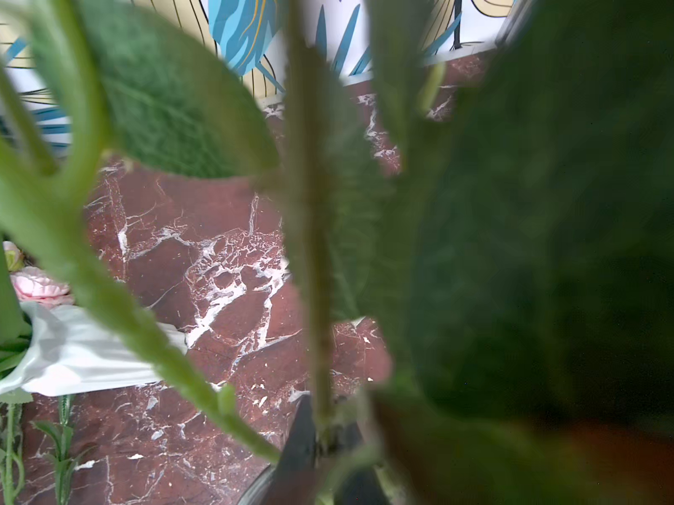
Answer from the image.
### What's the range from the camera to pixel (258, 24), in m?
0.390m

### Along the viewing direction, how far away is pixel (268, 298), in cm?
35.9cm

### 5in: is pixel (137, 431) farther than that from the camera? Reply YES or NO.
YES

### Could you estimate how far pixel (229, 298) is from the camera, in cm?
35.7cm

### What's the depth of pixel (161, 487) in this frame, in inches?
11.5in

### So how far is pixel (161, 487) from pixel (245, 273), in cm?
22.8cm

